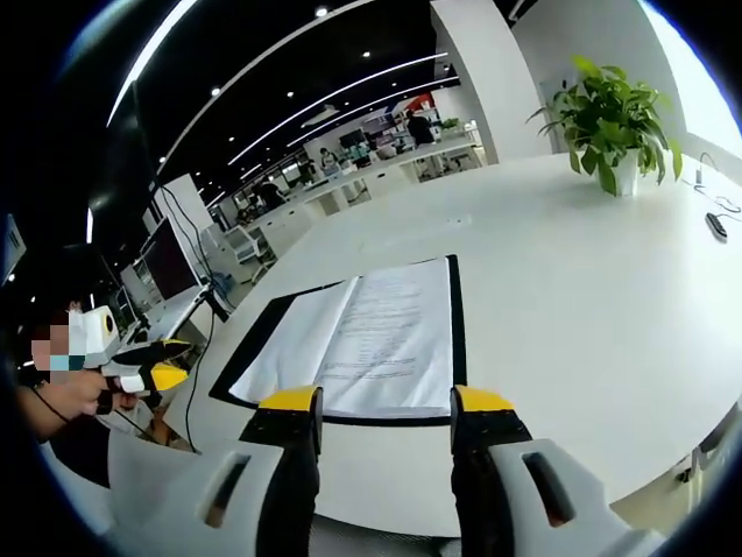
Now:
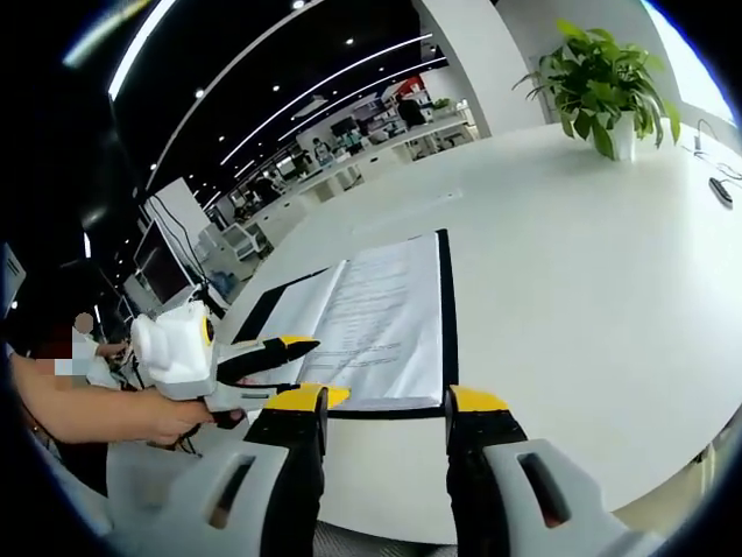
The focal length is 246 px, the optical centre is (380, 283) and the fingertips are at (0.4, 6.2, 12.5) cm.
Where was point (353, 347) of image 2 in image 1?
[369, 360]
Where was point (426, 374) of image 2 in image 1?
[440, 387]
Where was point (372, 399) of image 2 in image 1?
[388, 408]
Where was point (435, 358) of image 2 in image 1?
[447, 373]
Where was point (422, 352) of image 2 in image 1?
[435, 368]
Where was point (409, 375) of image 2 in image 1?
[424, 388]
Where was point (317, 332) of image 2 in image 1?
[332, 344]
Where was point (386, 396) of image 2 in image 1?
[402, 406]
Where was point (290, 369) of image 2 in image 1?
[304, 377]
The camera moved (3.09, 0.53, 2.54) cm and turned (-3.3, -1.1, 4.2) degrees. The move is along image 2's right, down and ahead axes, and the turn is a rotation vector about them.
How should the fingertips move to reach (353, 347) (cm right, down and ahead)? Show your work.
In image 1: (369, 360)
Lens distortion: small
Corrected for the turn = (369, 360) rotated by (3.3, 1.1, -4.2) degrees = (379, 345)
Shift in x = 379 − 353 = 26 px
Pixels from centre = 379 − 380 = -1 px
Depth = (focal length × move right − pixels from centre × move ahead) / shift = (246 × 3.09 − (-1) × 2.54) / 26 = (760.14 − (-2.54)) / 26 = 762.68 / 26 = 29.3 cm
Right of the camera ≈ -3.3 cm
Down from the camera ≈ 7.9 cm
From the fingertips = (right, down, depth) − fingertips = (-3.3, 7.9, 29.3) − (0.4, 6.2, 12.5) = (-3.7, 1.7, 16.8) cm
Between the fingers? no
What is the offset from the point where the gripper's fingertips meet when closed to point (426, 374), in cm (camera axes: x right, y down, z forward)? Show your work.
In image 1: (440, 387)
Lens distortion: too large to triangulate
Depth by eye ≈ 21.3 cm
Right of the camera ≈ 4.3 cm
Down from the camera ≈ 8.4 cm
From the fingertips = (right, down, depth) − fingertips = (4.3, 8.4, 21.3) − (0.4, 6.2, 12.5) = (3.9, 2.2, 8.8) cm
Between the fingers? no
